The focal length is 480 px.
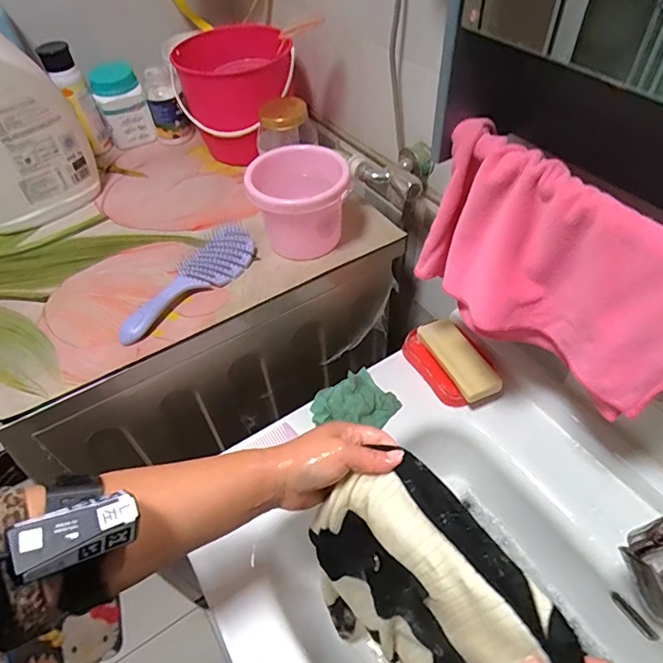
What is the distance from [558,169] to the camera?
0.40 metres

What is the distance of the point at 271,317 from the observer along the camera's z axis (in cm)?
64.5

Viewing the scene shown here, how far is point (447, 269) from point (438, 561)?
29.1cm

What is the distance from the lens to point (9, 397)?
55.4 centimetres

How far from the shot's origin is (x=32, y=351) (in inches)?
23.51

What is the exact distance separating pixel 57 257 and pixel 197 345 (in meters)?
0.29

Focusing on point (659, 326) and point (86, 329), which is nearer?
point (659, 326)

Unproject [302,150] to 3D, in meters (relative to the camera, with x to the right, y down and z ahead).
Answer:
(-0.038, -0.238, 0.639)

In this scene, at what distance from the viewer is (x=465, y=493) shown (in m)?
0.68

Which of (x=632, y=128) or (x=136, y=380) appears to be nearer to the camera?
(x=632, y=128)

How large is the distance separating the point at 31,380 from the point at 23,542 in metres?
0.33

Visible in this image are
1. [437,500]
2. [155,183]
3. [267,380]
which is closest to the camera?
[437,500]

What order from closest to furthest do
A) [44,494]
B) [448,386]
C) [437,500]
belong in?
1. [44,494]
2. [437,500]
3. [448,386]

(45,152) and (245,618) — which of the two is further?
(45,152)

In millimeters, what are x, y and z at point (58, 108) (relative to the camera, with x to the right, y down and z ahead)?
(-390, -320, 693)

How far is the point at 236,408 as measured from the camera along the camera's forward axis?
729 millimetres

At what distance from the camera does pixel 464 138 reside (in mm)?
451

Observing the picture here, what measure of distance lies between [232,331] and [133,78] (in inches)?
20.88

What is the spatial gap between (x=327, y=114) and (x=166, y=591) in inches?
46.86

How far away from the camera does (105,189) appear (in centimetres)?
80.8

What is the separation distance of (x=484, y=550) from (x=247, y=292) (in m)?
0.41

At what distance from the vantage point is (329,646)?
572mm

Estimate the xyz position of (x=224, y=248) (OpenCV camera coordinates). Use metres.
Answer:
(-0.146, -0.113, 0.661)
